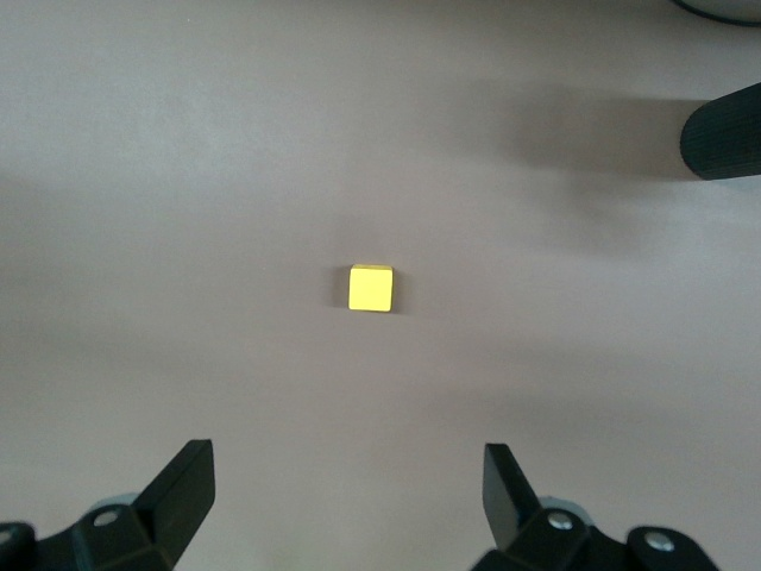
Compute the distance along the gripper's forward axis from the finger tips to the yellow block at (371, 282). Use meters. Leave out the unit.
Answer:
0.387
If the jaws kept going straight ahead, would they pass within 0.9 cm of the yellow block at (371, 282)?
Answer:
no
